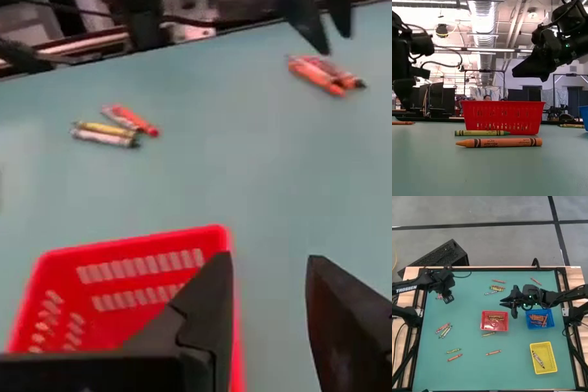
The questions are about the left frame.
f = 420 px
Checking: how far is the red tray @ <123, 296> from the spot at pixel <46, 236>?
Approximately 12.0 cm

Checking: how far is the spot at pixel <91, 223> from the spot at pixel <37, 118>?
Approximately 21.7 cm

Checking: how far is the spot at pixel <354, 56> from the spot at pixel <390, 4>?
Approximately 15.7 cm

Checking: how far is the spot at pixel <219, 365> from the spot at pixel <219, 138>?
Approximately 34.3 cm

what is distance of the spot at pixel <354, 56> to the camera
Approximately 47.1 cm

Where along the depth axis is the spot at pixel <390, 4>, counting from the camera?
Approximately 55.4 cm

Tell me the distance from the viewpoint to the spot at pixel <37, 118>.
Approximately 50.8 cm

